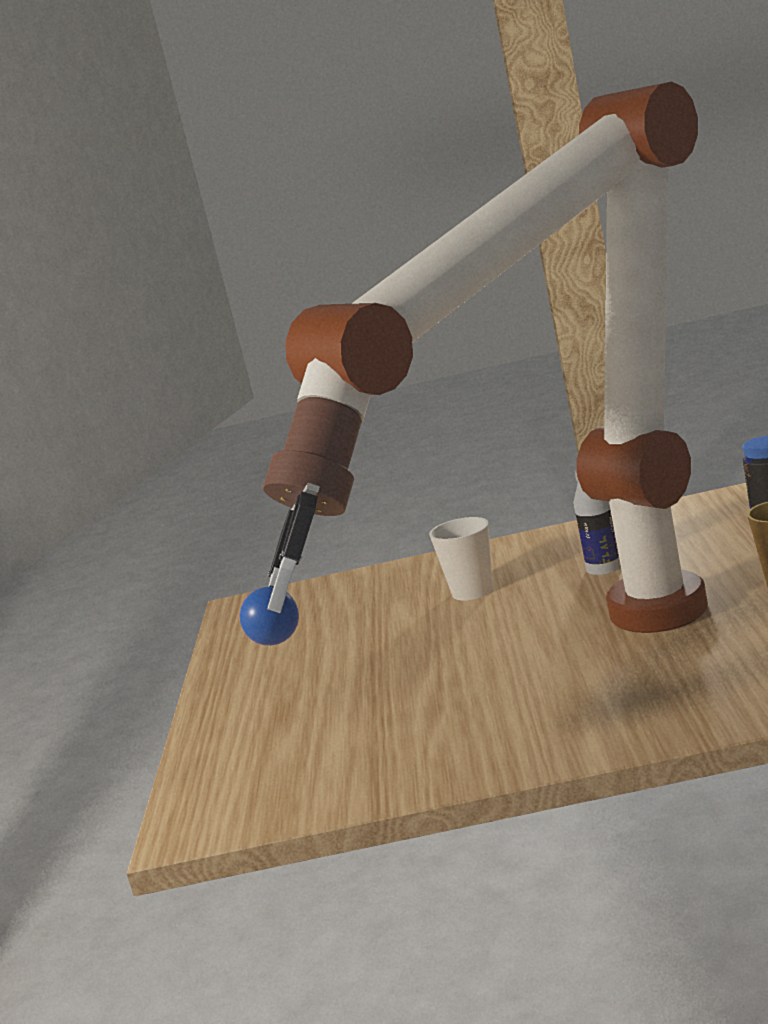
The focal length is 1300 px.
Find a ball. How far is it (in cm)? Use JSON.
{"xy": [268, 620], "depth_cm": 121.9}
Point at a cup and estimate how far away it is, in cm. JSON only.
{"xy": [465, 556], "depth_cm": 174.2}
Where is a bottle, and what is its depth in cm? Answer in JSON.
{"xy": [596, 533], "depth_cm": 173.4}
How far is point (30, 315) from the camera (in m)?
4.938
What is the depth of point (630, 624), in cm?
155.2
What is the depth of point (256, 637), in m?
1.229
